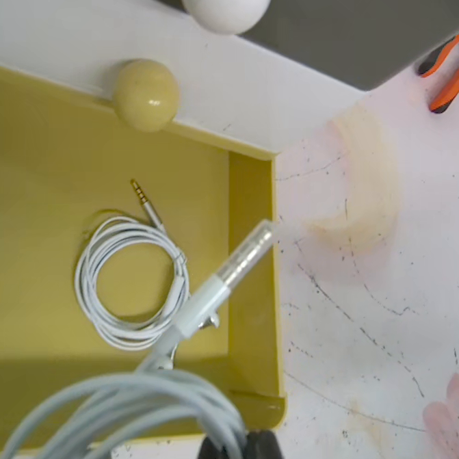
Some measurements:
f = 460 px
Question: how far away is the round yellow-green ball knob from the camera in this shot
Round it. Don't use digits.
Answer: nineteen centimetres

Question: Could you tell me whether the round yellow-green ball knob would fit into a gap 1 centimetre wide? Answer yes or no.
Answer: no

